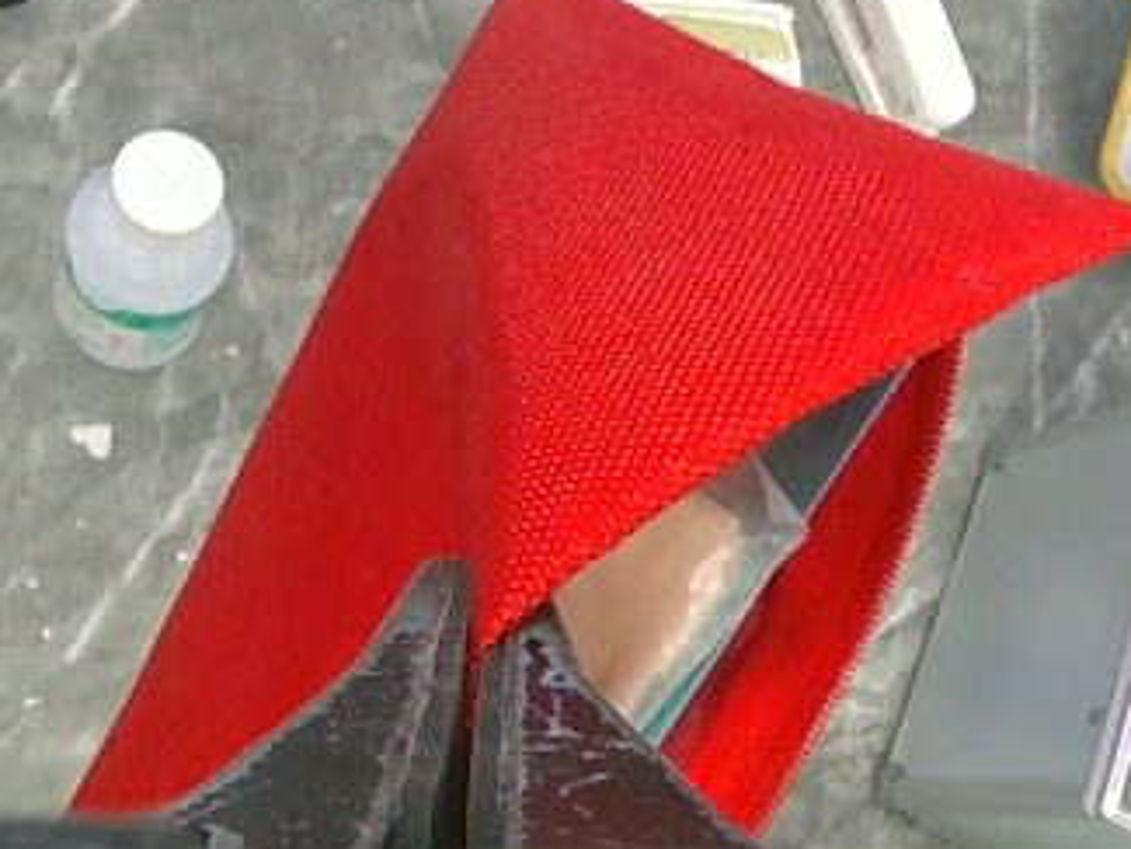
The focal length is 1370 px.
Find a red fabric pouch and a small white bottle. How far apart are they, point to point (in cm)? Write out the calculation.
Red fabric pouch: at (631, 255), depth ≈ 15.2 cm
Small white bottle: at (144, 231), depth ≈ 35.2 cm
Offset in the image plane ≈ 11.8 cm
Depth offset = 35.2 − 15.2 = 20.0 cm
Total distance = √(offset in the image plane² + depth offset²) = √(11.8² + 20.0²) = 23.2 cm
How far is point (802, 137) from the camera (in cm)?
16.1
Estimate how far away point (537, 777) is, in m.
0.09
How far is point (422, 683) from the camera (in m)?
0.11
